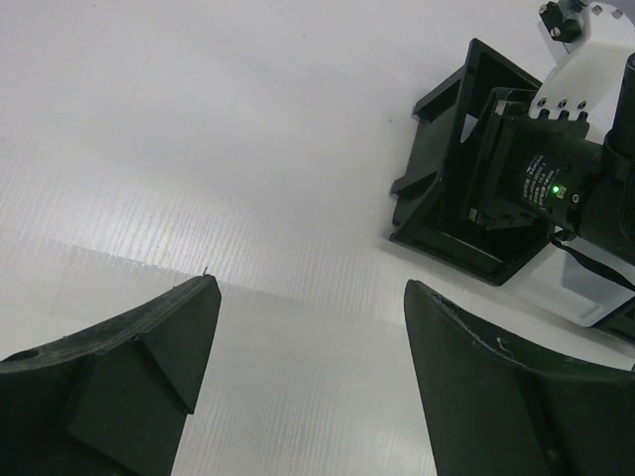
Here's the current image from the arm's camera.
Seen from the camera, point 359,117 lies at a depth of 36.2 cm.
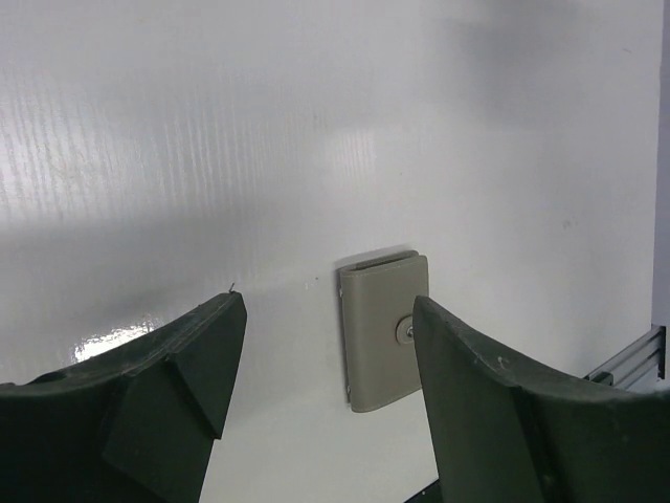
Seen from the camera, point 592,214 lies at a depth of 50.1 cm.
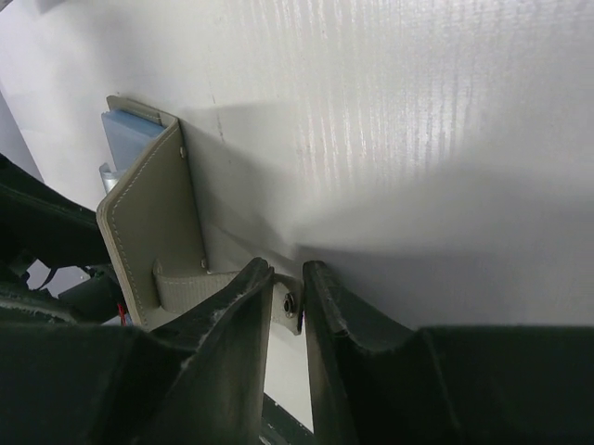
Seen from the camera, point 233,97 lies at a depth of 14.5 cm.
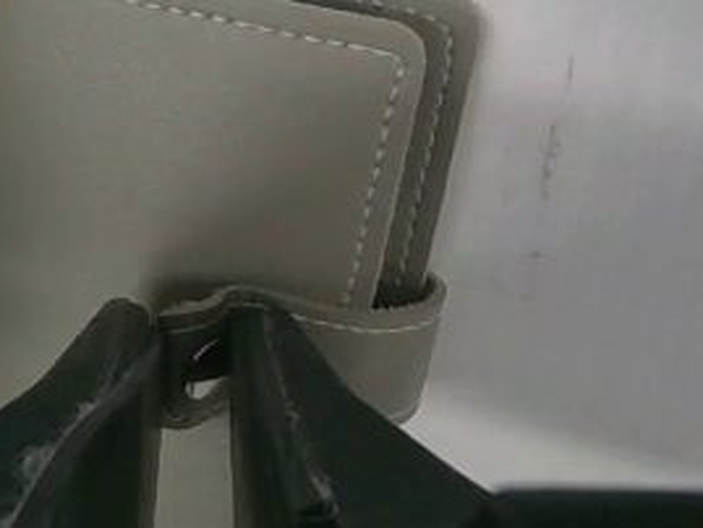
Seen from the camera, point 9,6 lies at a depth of 14.5 cm.
